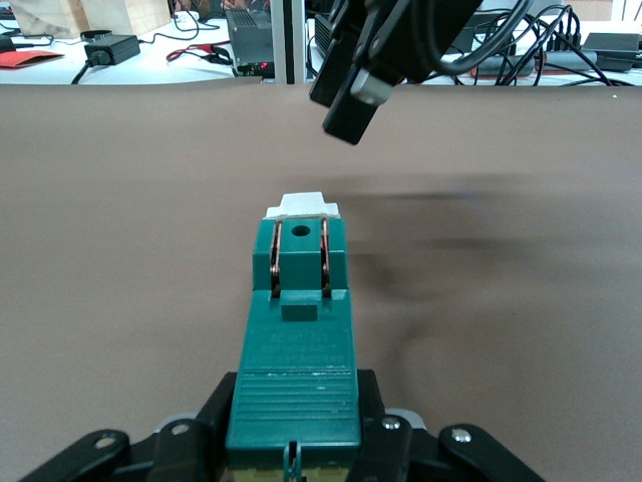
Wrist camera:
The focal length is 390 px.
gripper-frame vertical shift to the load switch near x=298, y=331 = Up: 3.1 cm.
